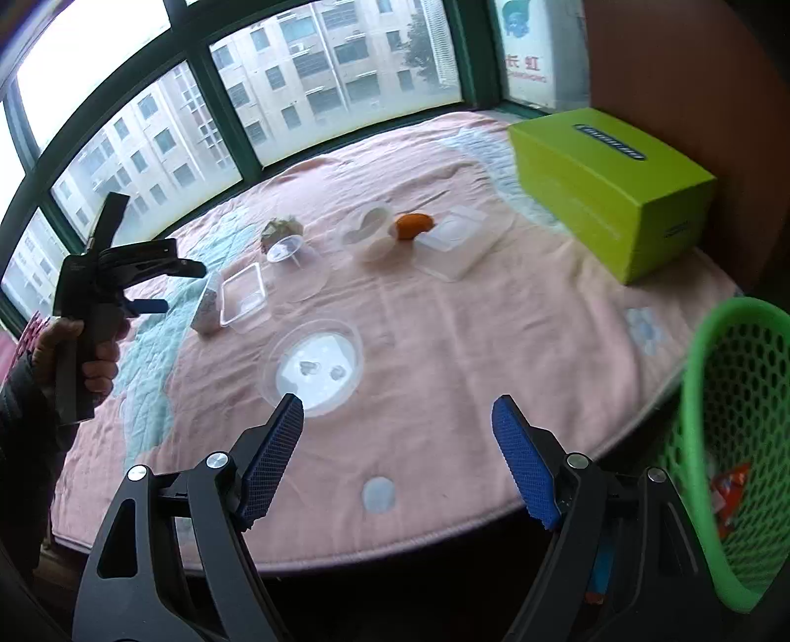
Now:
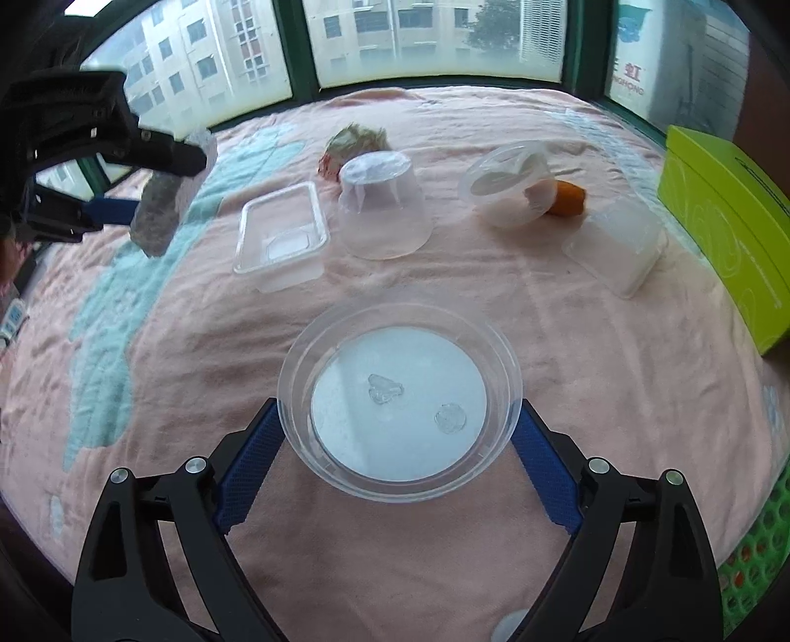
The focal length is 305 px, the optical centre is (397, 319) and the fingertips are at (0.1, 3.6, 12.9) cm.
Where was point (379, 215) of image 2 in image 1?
[296, 275]
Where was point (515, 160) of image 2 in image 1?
[358, 220]
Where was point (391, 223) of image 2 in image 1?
[304, 277]
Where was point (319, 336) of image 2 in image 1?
[274, 349]
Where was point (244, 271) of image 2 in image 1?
[227, 322]
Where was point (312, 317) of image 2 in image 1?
[267, 340]
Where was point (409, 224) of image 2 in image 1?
[315, 275]
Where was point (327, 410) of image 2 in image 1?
[282, 383]
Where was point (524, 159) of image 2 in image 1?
[362, 218]
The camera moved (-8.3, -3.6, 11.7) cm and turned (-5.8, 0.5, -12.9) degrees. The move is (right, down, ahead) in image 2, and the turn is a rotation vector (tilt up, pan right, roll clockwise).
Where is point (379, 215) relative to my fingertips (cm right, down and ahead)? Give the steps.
In image 1: (296, 275)
Lens distortion: too large to triangulate
Estimated depth ≈ 16.9 cm
Right of the camera ≈ -1.0 cm
Down from the camera ≈ -6.0 cm
From the fingertips = (right, down, depth) - fingertips = (-1.0, -6.0, 16.9) - (0.1, 3.6, 12.9) = (-1.1, -9.6, 4.0) cm
Is that point where the fingertips would close? no
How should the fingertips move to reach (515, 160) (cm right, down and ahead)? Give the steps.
In image 1: (358, 220)
Lens distortion: too large to triangulate
Estimated depth ≈ 14.9 cm
Right of the camera ≈ 6.8 cm
Down from the camera ≈ -9.1 cm
From the fingertips = (right, down, depth) - fingertips = (6.8, -9.1, 14.9) - (0.1, 3.6, 12.9) = (6.7, -12.7, 2.0) cm
Is that point where the fingertips would close? no
